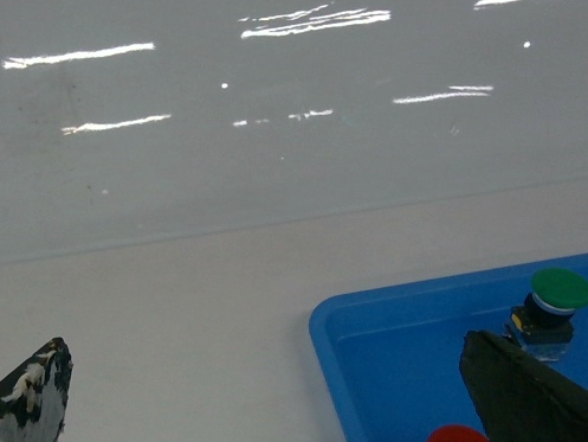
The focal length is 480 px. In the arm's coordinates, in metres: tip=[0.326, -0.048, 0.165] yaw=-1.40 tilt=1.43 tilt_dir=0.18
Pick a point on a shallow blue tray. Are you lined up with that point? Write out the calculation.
Shallow blue tray: pixel (387, 343)
Going straight down, the gripper lands: below the picture
Error right in the picture: about 0.106 m
Error up in the picture: about 0.202 m
Picture right, in the arm's axes = (cos(yaw), sin(yaw)) = (cos(-1.40), sin(-1.40)) = (0.170, -0.985)
Picture up, in the arm's axes = (-sin(yaw), cos(yaw)) = (0.985, 0.170)
Move = error right * picture right + error up * picture up = 0.106 * (0.170, -0.985) + 0.202 * (0.985, 0.170) = (0.217, -0.070) m
New position = tip + move = (0.326, -0.048) + (0.217, -0.070) = (0.543, -0.118) m
Distance to move = sqrt(0.217^2 + (-0.070)^2) = 0.228 m
Lined up (within 0.02 m)? 0.228 >= 0.02, so no
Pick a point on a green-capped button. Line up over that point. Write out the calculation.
Green-capped button: pixel (561, 287)
Going straight down, the gripper lands: below the picture
Error right in the picture: about 0.215 m
Error up in the picture: about 0.182 m
Picture right, in the arm's axes = (cos(yaw), sin(yaw)) = (cos(-1.40), sin(-1.40)) = (0.170, -0.985)
Picture up, in the arm's axes = (-sin(yaw), cos(yaw)) = (0.985, 0.170)
Move = error right * picture right + error up * picture up = 0.215 * (0.170, -0.985) + 0.182 * (0.985, 0.170) = (0.216, -0.181) m
New position = tip + move = (0.326, -0.048) + (0.216, -0.181) = (0.542, -0.229) m
Distance to move = sqrt(0.216^2 + (-0.181)^2) = 0.282 m
Already lined up (within 0.02 m)? 0.282 >= 0.02, so no
